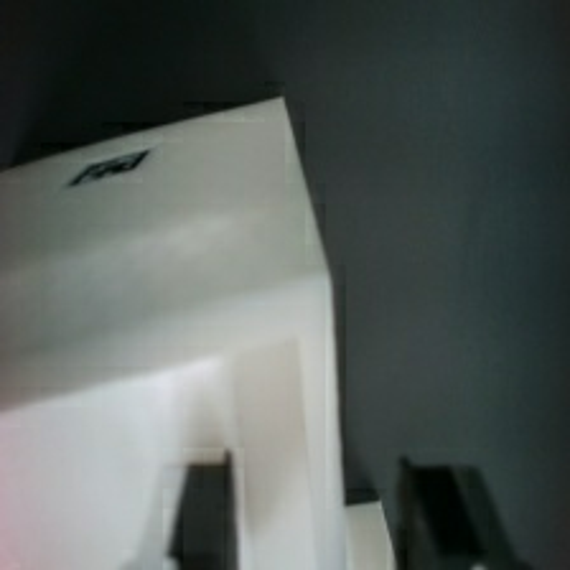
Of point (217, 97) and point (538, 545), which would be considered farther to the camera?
point (538, 545)

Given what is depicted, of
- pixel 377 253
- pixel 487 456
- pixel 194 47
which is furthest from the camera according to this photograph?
pixel 487 456

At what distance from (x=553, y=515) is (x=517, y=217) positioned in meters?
0.10

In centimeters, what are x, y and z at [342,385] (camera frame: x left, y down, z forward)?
(-2.5, 2.8, 19.2)

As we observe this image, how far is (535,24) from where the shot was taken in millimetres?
167

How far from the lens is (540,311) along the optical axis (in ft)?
0.64

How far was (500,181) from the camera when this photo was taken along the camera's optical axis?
180mm

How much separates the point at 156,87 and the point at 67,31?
0.04 meters

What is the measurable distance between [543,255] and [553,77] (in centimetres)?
4.6

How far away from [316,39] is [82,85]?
9.3 centimetres

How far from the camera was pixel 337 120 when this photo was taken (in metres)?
0.17

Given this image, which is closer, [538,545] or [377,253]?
[377,253]

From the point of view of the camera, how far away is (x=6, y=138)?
0.16 metres

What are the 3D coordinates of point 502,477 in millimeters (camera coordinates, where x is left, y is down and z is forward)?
(-111, 58, 210)

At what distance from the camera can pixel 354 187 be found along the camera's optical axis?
0.576 ft

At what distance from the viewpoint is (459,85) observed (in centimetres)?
17.0

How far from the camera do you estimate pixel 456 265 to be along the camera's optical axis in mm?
187

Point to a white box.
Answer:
(153, 281)
